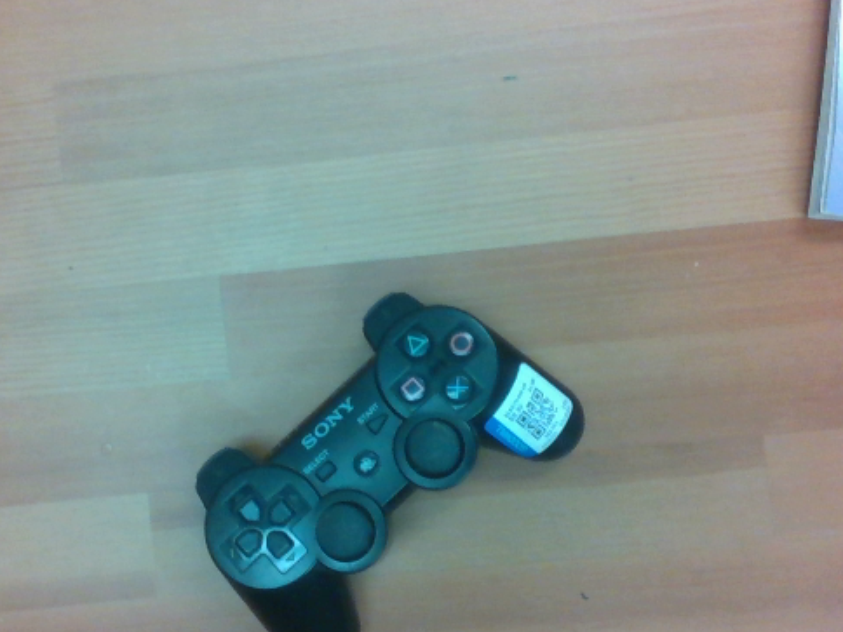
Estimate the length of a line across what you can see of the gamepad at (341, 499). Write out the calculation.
Real span ≈ 13.7 cm
Edges: (240, 595), (509, 343)
Span in the image = √((509 − 240)² + (595 − 343)²) = 369 px
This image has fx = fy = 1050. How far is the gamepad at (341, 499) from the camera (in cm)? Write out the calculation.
Depth = focal length × real span / span in the image = 1050 × 13.7 / 369 = 39.0 cm
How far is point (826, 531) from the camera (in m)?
0.42
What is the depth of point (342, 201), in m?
0.43
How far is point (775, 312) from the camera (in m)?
0.43
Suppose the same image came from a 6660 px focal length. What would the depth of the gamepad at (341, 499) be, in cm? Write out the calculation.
Depth = focal length × real span / span in the image = 6660 × 13.7 / 369 = 247.3 cm
